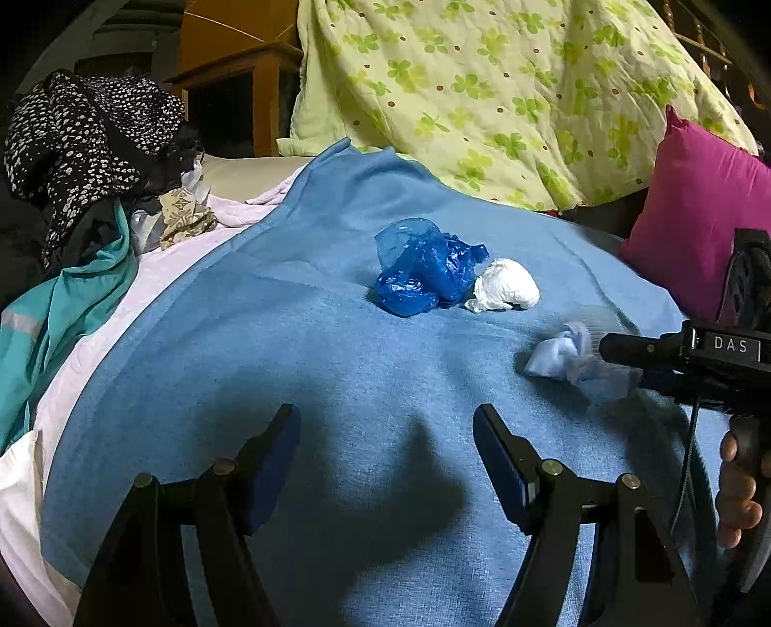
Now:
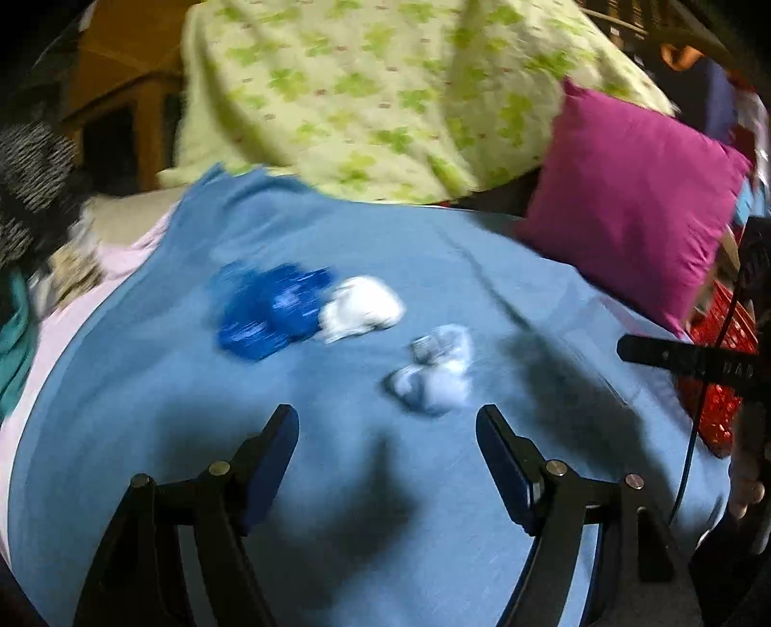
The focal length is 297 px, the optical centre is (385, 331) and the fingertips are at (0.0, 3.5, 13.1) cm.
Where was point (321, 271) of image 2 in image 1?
[479, 246]
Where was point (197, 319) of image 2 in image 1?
[339, 271]
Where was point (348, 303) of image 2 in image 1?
[495, 280]
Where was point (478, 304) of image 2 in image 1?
[595, 305]
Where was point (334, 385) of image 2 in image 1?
[481, 350]
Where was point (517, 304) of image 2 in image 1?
[625, 312]
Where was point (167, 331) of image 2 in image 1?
[305, 277]
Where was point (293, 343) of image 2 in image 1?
[441, 307]
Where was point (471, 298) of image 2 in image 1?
[589, 299]
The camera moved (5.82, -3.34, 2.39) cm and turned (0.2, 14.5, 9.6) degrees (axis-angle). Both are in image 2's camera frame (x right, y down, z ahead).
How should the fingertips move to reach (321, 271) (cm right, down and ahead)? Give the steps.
Match in image 1: (479, 246)
Lens distortion: too large to triangulate
Estimated depth ≈ 24.3 cm
Right of the camera ≈ -5.4 cm
Down from the camera ≈ -5.1 cm
Offset = (right, down, depth) - fingertips = (-5.4, -5.1, 24.3) - (0.0, 3.5, 13.1) = (-5.4, -8.6, 11.2) cm
Would closing now pinch that exact spot? no
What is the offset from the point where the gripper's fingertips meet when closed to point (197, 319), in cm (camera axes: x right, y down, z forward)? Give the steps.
Match in image 1: (339, 271)
Lens distortion: too large to triangulate
Estimated depth ≈ 25.2 cm
Right of the camera ≈ -18.7 cm
Down from the camera ≈ -1.2 cm
Offset = (right, down, depth) - fingertips = (-18.7, -1.2, 25.2) - (0.0, 3.5, 13.1) = (-18.7, -4.7, 12.1) cm
Would closing now pinch that exact spot? no
